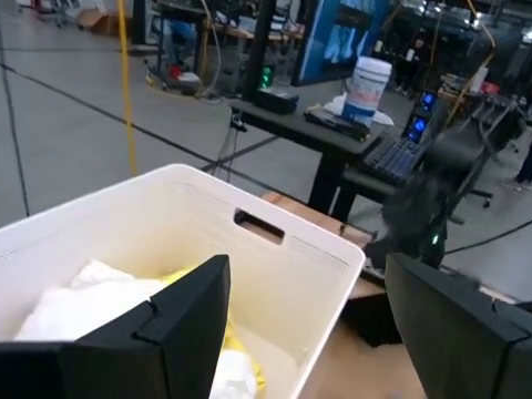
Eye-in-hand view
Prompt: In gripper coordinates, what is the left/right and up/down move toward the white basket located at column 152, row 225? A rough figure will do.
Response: 18 centimeters to the left, then 14 centimeters down

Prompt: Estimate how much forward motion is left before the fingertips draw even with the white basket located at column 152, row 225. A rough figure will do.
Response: 36 centimeters

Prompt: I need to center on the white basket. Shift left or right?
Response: left

